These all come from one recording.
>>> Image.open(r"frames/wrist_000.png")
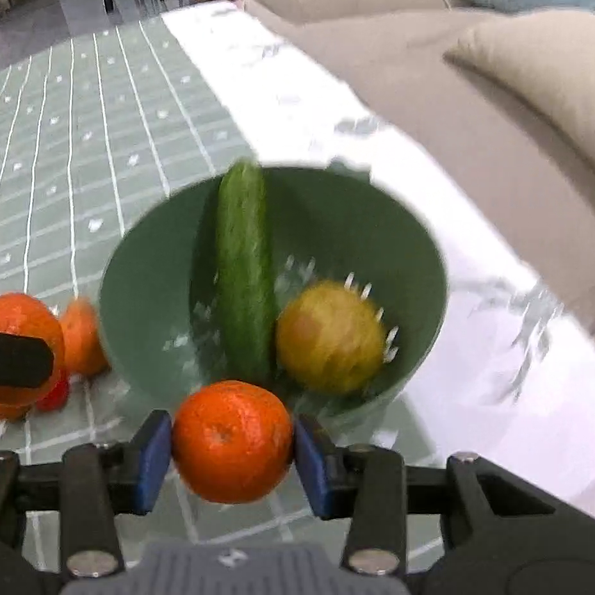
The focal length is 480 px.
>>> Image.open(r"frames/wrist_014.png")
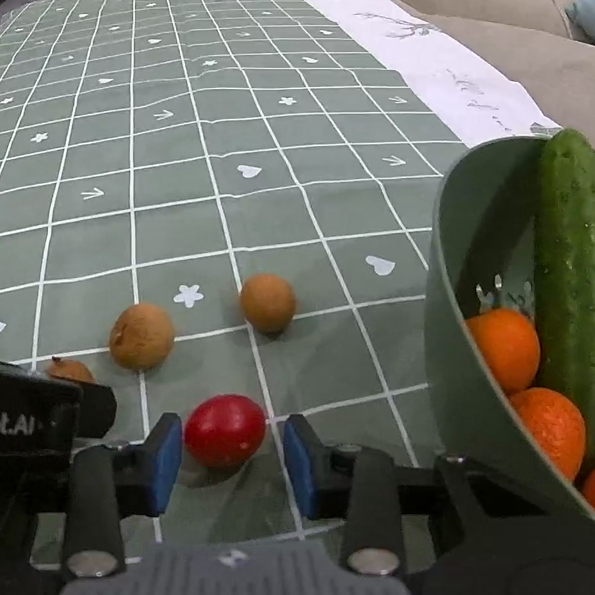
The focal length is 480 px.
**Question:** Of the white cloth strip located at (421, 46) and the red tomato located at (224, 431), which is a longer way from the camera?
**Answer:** The white cloth strip

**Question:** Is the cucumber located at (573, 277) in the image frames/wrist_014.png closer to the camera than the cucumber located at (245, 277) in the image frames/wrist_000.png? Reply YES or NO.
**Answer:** YES

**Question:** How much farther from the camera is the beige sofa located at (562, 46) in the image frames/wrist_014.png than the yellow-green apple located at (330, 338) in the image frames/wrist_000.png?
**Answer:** 27.9 centimetres

